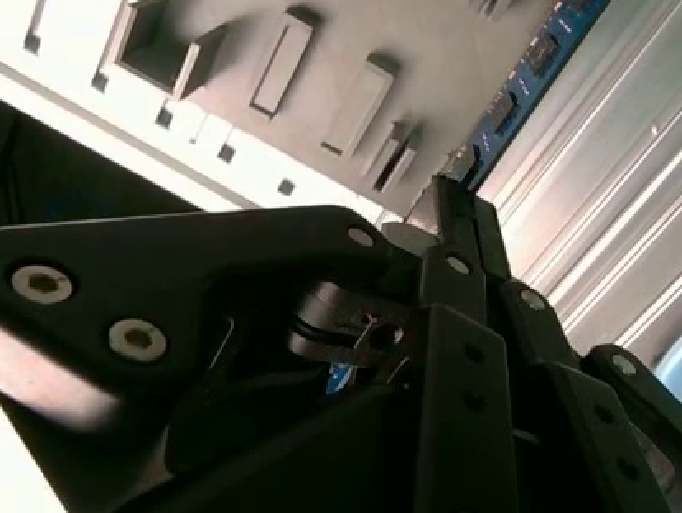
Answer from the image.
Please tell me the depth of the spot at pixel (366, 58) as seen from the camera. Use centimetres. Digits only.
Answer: 34.7
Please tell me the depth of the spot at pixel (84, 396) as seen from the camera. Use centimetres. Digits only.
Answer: 7.1
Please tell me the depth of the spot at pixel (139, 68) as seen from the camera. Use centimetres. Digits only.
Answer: 33.6
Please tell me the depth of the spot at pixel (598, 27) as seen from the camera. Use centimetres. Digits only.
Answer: 32.5
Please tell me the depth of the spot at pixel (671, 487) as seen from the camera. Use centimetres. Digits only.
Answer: 10.4
